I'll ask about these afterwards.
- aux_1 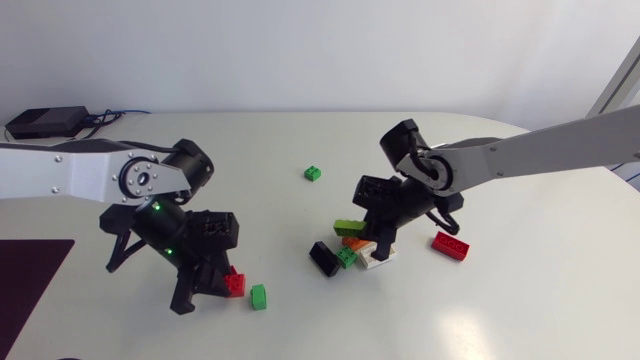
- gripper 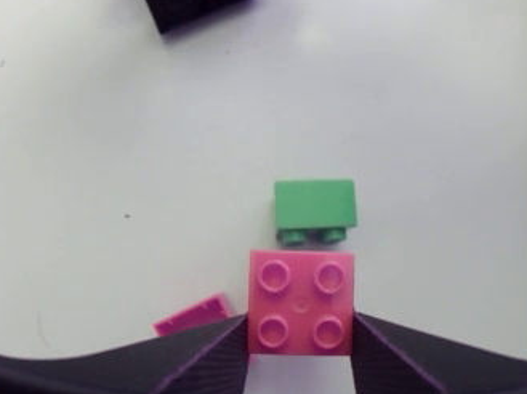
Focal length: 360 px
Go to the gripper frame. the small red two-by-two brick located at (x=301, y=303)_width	3.1 cm
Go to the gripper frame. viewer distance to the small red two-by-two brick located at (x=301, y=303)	10.5 cm
